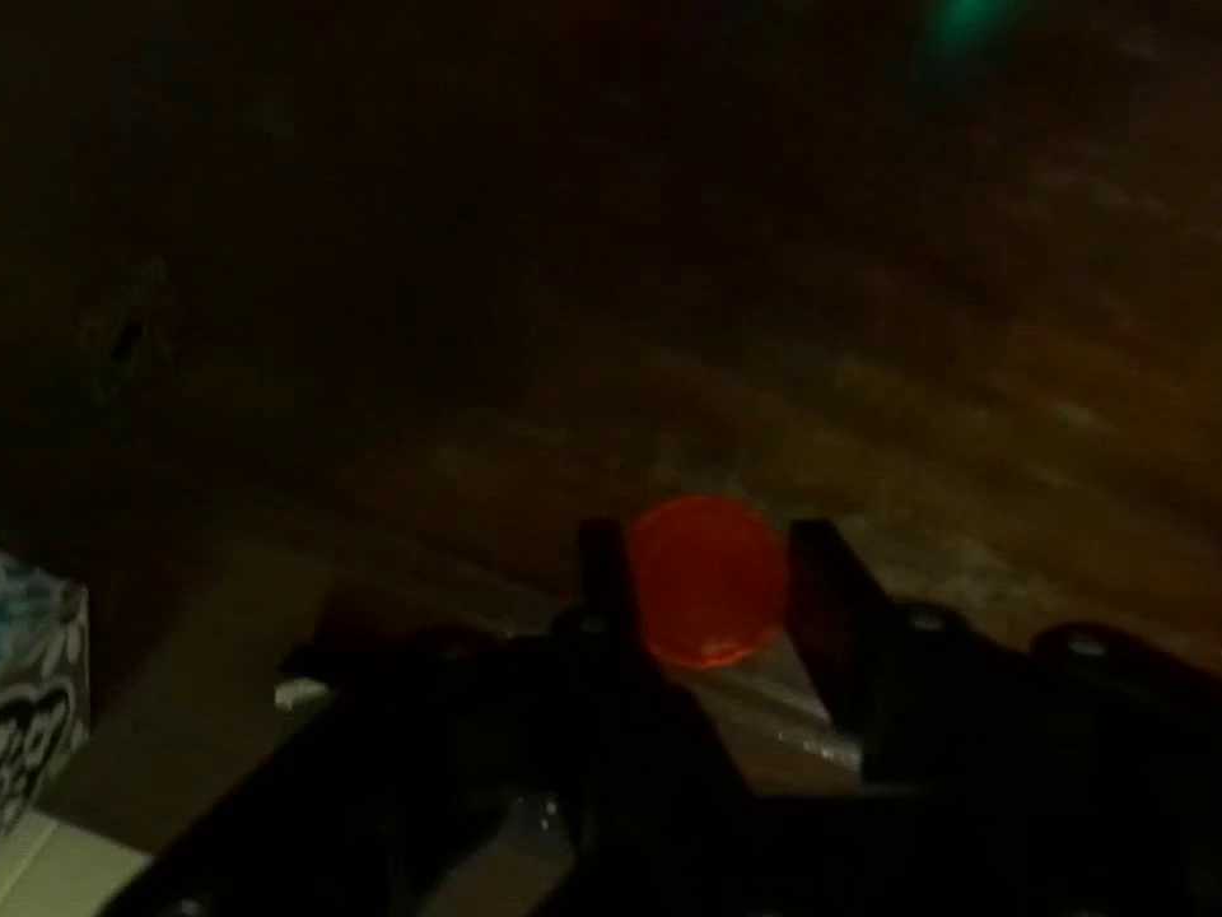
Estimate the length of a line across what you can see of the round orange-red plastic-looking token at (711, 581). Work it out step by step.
Real size ~ 3.2 cm
Edge pixels: (699, 496), (723, 665)
Apparent size = sqrt((723 - 699)**2 + (665 - 496)**2) = 171 px
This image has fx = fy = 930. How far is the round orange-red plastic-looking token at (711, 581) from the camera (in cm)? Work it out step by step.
Distance from the camera = focal length * real size / apparent size = 930 * 3.2 / 171 = 17.4 cm
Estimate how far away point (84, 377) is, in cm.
33.9
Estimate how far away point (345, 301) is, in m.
0.342
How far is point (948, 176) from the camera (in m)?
0.349
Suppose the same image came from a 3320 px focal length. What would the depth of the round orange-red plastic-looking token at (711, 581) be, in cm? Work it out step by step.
Distance from the camera = focal length * real size / apparent size = 3320 * 3.2 / 171 = 62.1 cm
